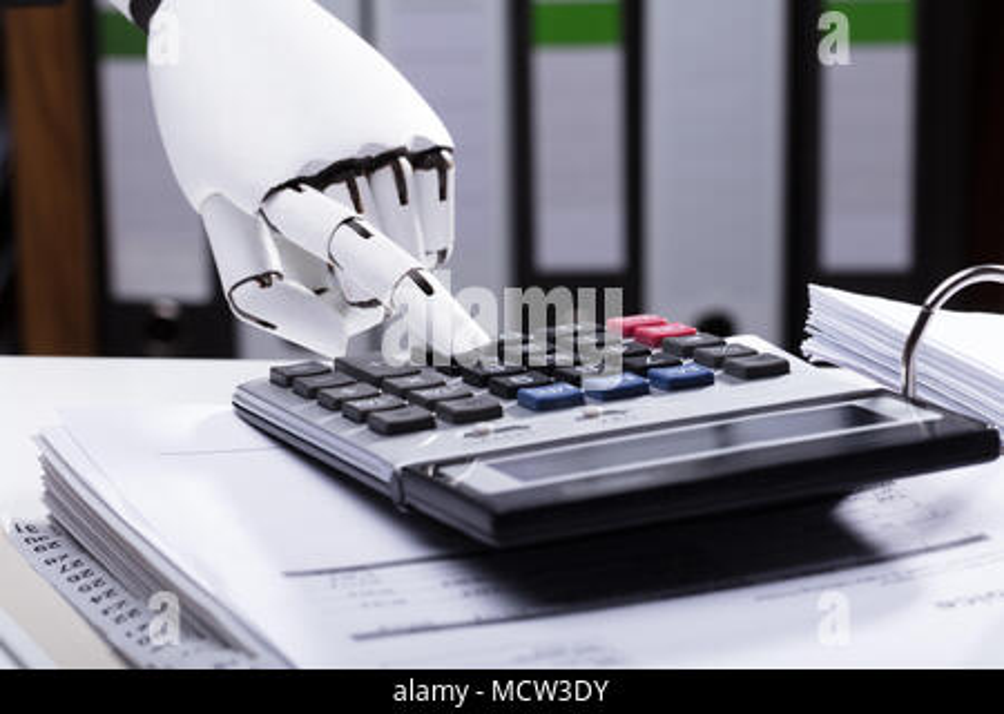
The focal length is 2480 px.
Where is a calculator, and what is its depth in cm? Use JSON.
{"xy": [603, 429], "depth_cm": 58.7}
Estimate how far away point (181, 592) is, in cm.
54.0
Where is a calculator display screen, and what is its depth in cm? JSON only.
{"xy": [688, 440], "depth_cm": 57.4}
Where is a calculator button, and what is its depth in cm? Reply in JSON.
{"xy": [373, 369], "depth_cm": 64.2}
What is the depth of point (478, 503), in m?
0.53
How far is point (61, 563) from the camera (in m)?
0.59
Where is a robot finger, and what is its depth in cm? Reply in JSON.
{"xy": [375, 268], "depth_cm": 64.6}
